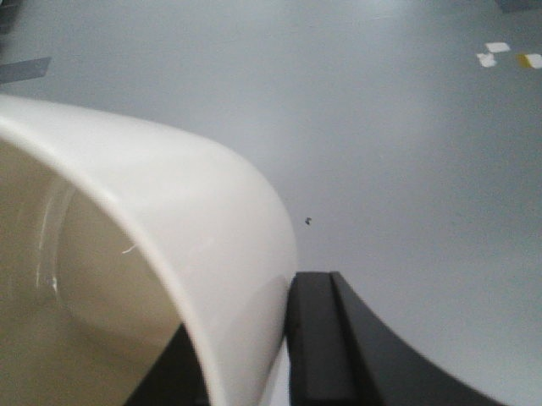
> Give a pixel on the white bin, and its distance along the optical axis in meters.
170,194, 0.087m
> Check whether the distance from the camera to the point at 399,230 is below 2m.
yes
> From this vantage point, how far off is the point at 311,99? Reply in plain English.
1.547m.
